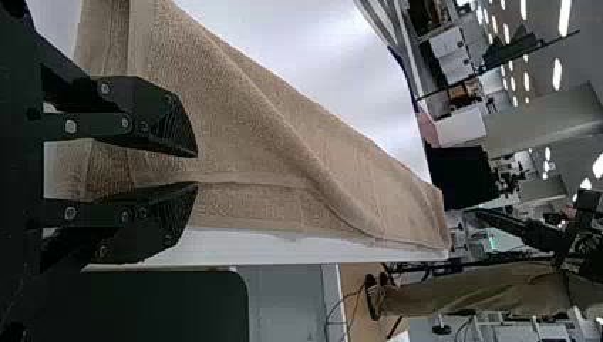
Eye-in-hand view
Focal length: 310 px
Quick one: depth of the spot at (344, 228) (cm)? 38.1
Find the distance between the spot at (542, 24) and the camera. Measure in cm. 590.6
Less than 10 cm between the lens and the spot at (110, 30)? nope
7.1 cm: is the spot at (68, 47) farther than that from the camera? yep
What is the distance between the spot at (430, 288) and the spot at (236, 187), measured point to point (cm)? 162.4
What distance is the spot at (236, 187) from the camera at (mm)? 252
